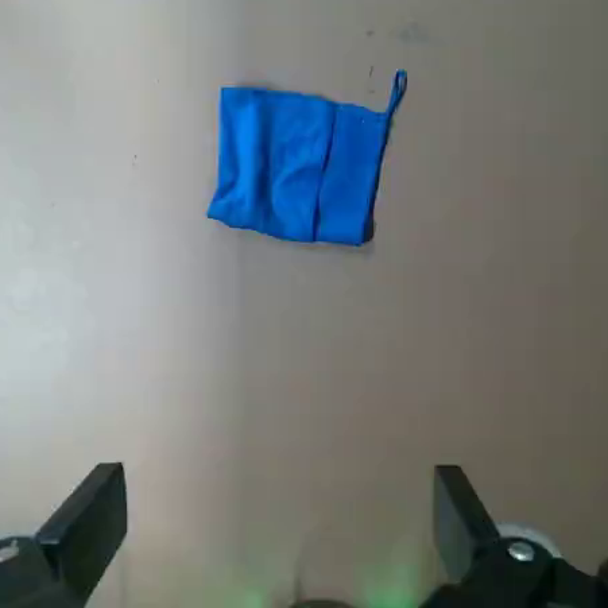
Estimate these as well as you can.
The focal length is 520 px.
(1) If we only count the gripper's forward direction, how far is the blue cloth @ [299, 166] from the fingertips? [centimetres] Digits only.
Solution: 41.2
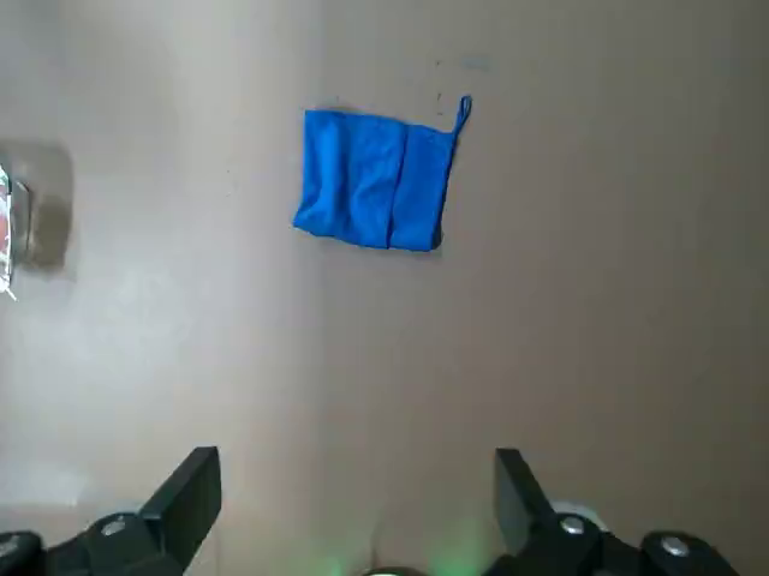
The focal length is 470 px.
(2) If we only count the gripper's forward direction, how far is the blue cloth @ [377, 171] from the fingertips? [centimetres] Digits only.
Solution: 41.0
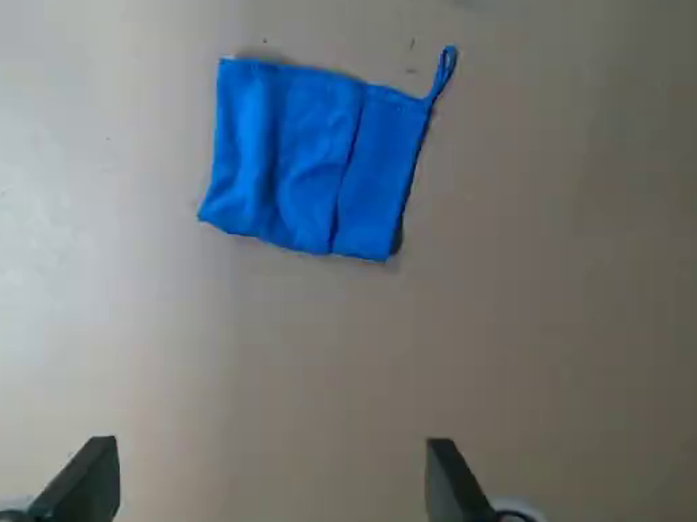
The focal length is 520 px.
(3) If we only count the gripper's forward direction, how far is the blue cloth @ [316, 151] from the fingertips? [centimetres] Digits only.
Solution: 29.6
